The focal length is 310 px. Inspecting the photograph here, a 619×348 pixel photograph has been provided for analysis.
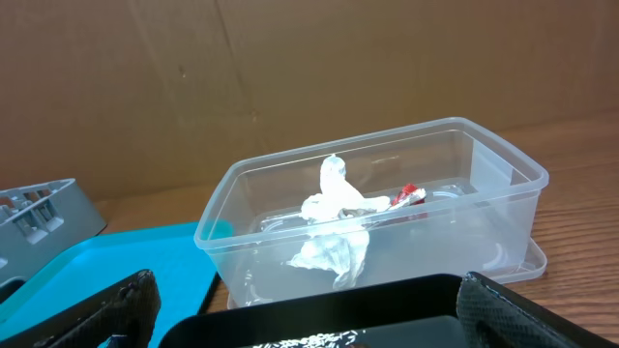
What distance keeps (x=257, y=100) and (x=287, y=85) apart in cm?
6.3

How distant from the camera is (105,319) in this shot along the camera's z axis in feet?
0.234

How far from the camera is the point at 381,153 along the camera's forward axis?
421 mm

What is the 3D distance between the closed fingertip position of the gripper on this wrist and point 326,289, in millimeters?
234

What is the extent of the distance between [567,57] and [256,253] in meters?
0.595

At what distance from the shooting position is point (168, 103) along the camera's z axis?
600 millimetres

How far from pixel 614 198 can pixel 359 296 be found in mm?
331

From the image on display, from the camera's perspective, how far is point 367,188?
44.9 centimetres

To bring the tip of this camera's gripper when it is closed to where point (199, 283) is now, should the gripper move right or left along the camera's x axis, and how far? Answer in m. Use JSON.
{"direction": "left", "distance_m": 0.132}

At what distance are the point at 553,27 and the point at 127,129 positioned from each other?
2.573 ft

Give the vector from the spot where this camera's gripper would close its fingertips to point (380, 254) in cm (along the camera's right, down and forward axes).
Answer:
(6.7, 4.0, 19.1)

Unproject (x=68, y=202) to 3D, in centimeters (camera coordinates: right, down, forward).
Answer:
(-40.8, 5.1, 53.2)

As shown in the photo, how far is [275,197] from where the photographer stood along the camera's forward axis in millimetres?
457

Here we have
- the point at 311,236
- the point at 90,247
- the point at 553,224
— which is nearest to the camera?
the point at 311,236

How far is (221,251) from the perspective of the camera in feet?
0.909

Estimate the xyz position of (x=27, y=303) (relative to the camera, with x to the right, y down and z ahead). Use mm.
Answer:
(-384, 179, 428)

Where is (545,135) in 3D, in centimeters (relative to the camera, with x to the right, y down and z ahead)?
(40.8, -6.3, 53.0)

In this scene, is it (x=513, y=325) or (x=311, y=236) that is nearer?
(x=513, y=325)

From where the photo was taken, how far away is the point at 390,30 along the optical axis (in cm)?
51.5

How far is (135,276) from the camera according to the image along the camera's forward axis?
0.086m

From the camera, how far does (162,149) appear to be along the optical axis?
648mm

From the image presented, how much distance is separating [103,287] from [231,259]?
10.34 inches

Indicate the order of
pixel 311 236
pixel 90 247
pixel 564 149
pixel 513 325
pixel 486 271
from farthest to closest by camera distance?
1. pixel 90 247
2. pixel 564 149
3. pixel 486 271
4. pixel 311 236
5. pixel 513 325

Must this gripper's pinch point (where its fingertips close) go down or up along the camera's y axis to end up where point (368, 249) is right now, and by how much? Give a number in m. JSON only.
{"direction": "down", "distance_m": 0.034}

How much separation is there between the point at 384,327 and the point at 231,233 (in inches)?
7.80

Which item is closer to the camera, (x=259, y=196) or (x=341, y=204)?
(x=341, y=204)

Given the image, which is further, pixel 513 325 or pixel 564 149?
pixel 564 149
